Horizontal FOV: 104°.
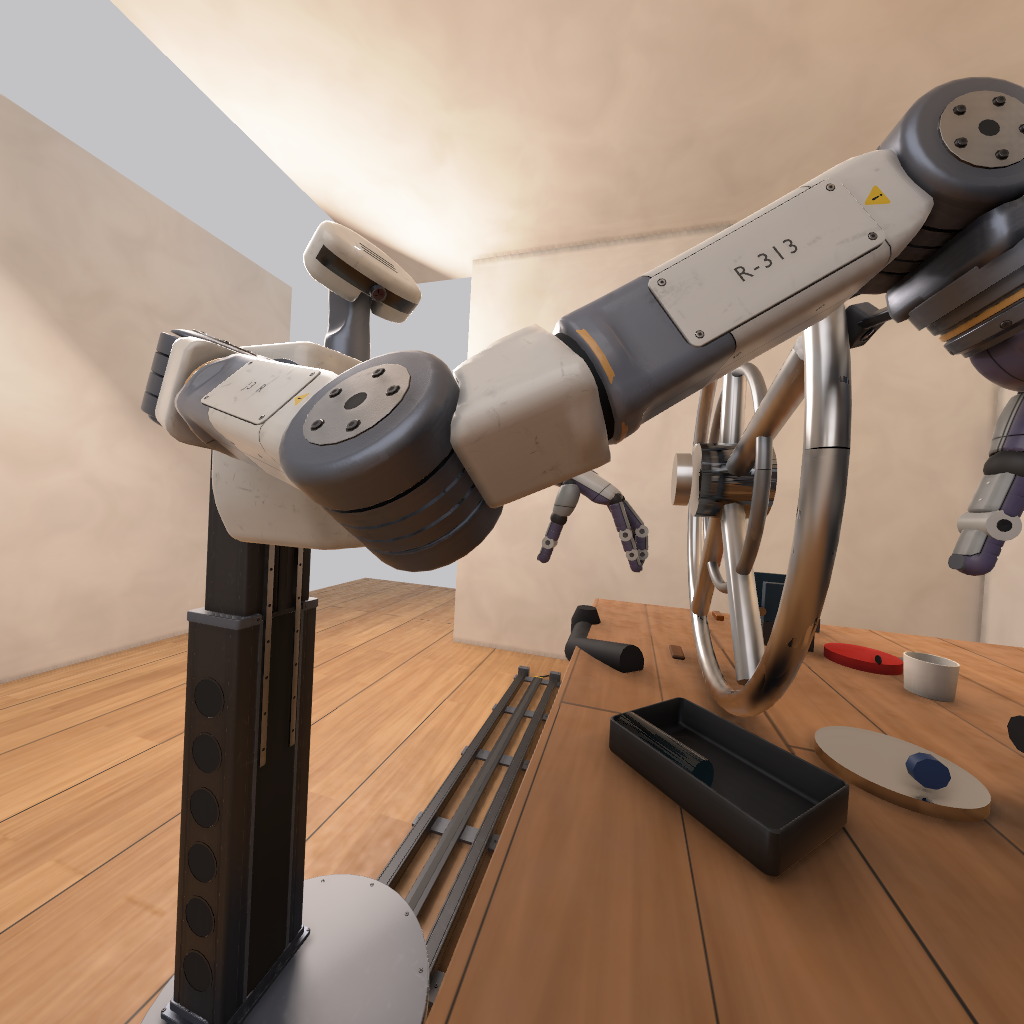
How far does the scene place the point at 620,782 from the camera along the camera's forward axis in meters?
0.37

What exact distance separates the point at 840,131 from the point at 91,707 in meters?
4.69

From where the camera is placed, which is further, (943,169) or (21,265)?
(21,265)

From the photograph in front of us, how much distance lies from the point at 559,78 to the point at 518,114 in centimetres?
25.1

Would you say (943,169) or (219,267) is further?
(219,267)

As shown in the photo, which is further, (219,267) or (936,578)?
(219,267)

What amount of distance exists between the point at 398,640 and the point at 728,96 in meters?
3.74

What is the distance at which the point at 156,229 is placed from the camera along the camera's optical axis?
8.904 feet

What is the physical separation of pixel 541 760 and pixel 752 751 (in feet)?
0.71

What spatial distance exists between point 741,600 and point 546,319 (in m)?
2.94

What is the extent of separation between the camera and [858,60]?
164.6 cm

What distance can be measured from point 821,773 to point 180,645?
12.041ft

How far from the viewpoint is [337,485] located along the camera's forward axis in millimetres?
169

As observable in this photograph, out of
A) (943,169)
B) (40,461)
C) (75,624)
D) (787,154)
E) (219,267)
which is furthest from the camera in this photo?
(219,267)

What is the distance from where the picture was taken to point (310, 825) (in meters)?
1.33

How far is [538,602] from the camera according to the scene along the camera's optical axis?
2974 millimetres

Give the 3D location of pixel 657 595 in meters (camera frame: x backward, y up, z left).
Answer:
(-2.733, -0.579, -1.008)

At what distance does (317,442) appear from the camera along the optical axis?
7.07 inches

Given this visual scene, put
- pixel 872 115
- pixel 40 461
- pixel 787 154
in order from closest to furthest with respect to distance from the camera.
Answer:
1. pixel 872 115
2. pixel 787 154
3. pixel 40 461

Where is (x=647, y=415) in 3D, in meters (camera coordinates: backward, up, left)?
(-0.216, 0.053, -0.074)

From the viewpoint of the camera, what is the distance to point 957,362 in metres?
2.27

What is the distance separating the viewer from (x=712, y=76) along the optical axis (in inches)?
68.31

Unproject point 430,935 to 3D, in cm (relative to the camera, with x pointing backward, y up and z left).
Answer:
(-98.0, -105.3, 20.3)
